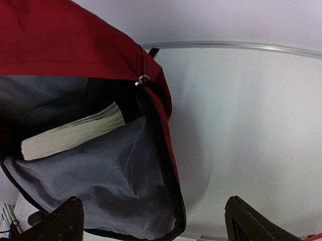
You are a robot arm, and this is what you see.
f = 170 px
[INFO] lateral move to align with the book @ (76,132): left: 9.2 centimetres
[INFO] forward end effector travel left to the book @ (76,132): 9.3 centimetres
